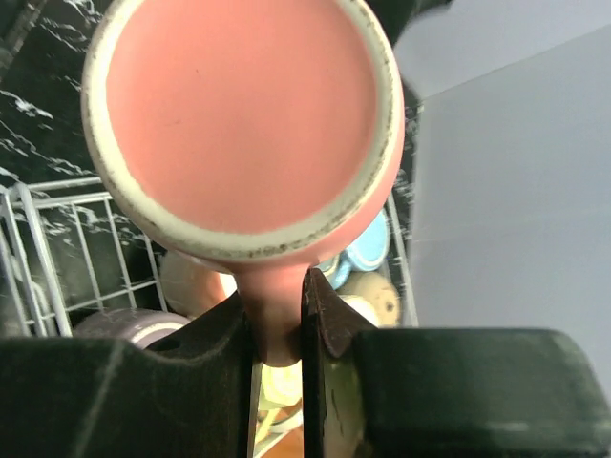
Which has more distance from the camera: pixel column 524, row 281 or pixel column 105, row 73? Pixel column 524, row 281.
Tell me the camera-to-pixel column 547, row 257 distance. 25.7 inches.
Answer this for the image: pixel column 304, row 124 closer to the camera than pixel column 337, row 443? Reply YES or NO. NO.
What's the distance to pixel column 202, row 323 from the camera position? 3.4 inches.
